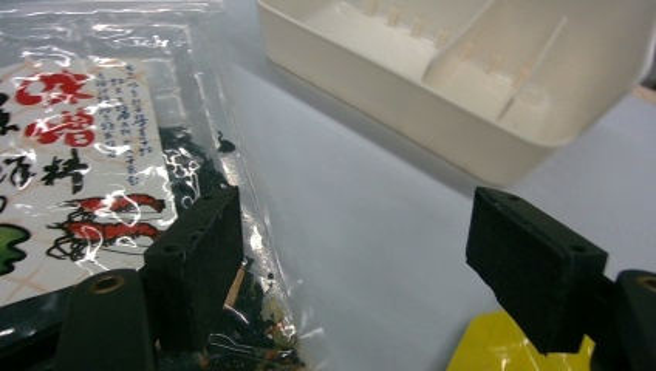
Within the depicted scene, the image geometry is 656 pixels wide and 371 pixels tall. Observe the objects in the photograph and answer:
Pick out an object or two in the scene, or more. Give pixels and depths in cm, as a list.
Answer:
- yellow pack [495, 343]: 15.0 cm
- bin [464, 70]: 28.7 cm

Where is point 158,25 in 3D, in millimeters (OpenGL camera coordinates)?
(-141, 134, -280)

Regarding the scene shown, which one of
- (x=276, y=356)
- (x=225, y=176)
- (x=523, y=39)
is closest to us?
(x=276, y=356)

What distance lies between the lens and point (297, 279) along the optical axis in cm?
16.8

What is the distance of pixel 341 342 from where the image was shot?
0.501 feet

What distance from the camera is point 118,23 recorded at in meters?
0.275

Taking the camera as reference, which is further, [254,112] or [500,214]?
[254,112]

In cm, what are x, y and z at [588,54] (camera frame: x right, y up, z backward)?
(18.3, 9.1, -23.3)

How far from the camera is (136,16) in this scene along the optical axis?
0.932ft

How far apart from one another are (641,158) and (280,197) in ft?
0.893

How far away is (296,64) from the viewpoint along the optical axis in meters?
0.244

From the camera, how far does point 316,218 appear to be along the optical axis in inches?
7.45

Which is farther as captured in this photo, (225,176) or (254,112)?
(254,112)

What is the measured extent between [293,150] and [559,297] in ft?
0.560

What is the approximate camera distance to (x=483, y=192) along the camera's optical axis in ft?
0.305

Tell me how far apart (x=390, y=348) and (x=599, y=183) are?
195mm

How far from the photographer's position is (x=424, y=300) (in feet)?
0.553

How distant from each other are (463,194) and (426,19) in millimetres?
175
